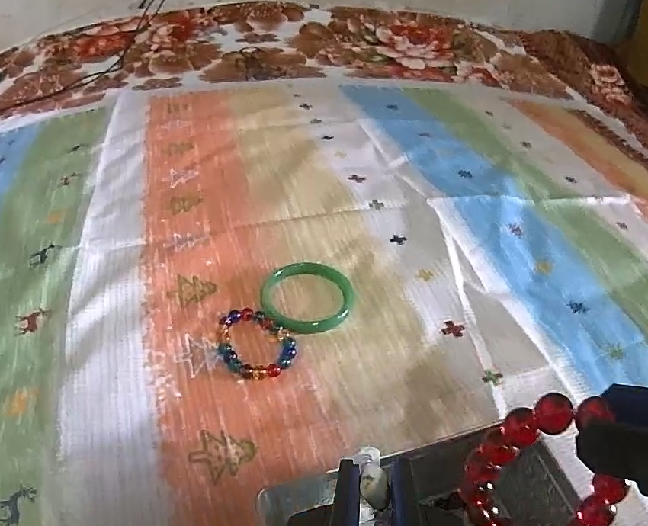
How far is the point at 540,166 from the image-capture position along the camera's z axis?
2.058ft

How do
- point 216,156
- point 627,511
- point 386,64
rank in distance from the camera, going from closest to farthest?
point 627,511 → point 216,156 → point 386,64

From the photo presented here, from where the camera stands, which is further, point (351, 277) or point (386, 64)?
point (386, 64)

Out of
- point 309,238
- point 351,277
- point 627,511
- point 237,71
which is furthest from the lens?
point 237,71

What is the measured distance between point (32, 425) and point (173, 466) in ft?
0.359

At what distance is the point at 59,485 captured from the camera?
0.225m

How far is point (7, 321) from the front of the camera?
0.328 meters

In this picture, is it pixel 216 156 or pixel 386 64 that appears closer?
pixel 216 156

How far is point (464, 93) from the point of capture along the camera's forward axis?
851 mm

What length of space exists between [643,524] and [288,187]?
1.454 feet

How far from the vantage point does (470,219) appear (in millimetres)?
475

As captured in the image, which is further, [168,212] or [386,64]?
[386,64]

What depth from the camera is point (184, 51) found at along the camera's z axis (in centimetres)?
86.1

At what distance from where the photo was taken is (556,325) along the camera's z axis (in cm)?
36.8

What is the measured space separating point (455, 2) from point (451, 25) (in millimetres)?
114

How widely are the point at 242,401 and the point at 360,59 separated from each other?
2.670 ft

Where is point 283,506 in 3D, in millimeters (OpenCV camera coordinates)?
(-19, 101, 177)

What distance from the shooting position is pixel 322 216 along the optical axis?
1.501 ft

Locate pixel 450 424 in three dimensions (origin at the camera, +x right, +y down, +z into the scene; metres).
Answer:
(0.081, 0.103, 0.281)

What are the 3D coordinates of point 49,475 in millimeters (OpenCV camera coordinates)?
(-173, 118, 230)

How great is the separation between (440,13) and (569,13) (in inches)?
16.58

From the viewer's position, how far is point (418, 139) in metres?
0.627

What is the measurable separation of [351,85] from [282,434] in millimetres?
673
